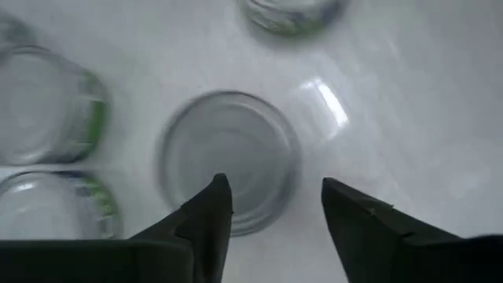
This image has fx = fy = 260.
How long is a straight line from the fingertips to the silver-lidded tin @ (229, 160)? In cm, please.
5.0cm
